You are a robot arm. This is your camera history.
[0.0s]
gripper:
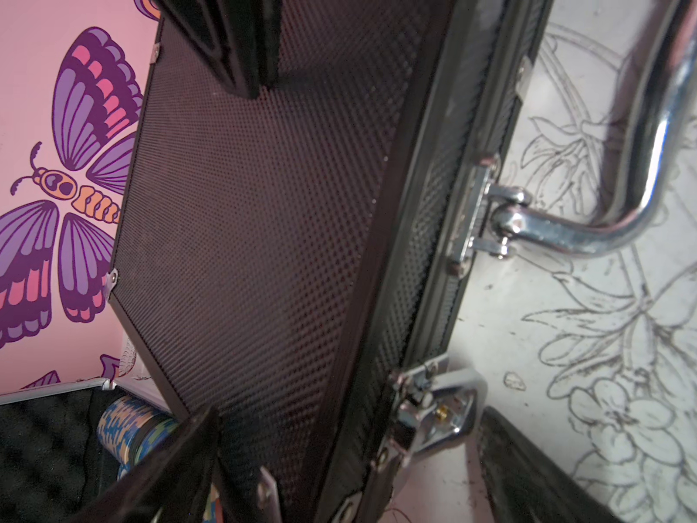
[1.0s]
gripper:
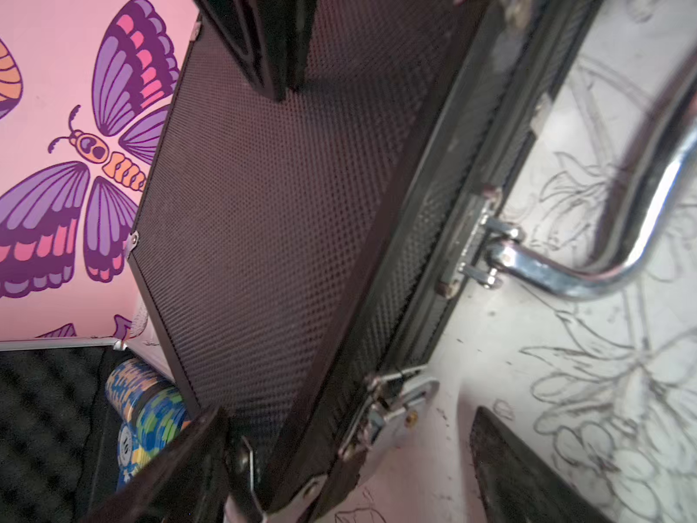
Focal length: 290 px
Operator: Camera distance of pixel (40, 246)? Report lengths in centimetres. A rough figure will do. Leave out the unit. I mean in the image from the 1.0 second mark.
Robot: 33
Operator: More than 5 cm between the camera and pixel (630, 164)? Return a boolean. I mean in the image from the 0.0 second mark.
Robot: True
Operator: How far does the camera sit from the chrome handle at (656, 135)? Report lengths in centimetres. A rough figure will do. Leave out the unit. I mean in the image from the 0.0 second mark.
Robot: 8
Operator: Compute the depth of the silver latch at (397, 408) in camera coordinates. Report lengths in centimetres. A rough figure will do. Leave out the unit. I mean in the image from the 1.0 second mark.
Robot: 9
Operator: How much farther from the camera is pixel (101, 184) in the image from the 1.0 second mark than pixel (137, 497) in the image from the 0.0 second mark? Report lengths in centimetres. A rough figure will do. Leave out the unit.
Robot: 30
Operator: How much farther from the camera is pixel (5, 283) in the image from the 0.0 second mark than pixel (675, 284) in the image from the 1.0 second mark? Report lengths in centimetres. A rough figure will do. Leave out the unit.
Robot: 23
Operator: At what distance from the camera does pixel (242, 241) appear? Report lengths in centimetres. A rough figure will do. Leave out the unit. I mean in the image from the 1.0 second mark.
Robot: 11
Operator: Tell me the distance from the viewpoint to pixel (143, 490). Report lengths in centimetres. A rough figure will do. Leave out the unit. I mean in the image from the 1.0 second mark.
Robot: 6
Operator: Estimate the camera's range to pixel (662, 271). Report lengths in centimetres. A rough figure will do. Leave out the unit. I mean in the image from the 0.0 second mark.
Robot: 8
